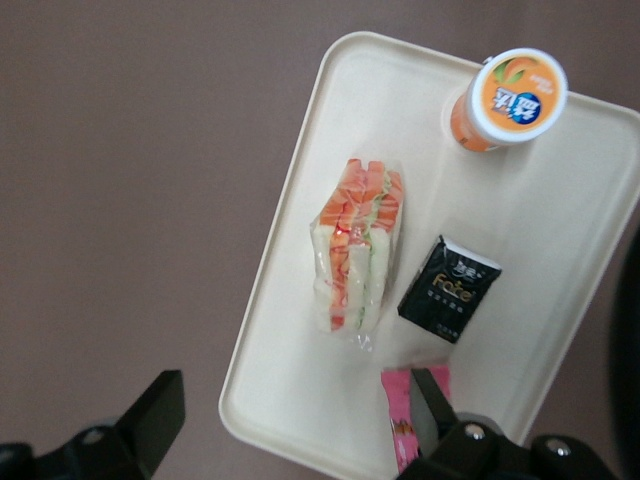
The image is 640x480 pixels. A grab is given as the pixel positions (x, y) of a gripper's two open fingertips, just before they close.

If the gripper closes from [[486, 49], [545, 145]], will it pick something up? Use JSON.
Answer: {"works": true}

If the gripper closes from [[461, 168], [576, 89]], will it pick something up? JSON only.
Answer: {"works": true}

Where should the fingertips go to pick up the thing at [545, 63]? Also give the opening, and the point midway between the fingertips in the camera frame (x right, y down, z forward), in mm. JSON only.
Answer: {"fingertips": [[471, 59], [532, 154]], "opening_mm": 75, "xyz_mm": [119, -90, 256]}

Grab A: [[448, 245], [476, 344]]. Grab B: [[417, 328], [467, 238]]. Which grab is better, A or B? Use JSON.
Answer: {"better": "B", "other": "finger_hits_object"}

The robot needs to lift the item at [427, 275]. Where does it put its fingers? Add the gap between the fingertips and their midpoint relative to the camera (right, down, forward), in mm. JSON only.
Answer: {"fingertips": [[406, 322], [481, 245]], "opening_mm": 90, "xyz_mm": [100, 37, 323]}

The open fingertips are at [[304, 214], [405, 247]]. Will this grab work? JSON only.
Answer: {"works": true}

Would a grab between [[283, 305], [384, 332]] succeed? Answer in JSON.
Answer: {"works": false, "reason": "slips"}

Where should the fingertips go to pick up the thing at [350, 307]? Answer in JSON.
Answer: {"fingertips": [[301, 258], [403, 276]]}

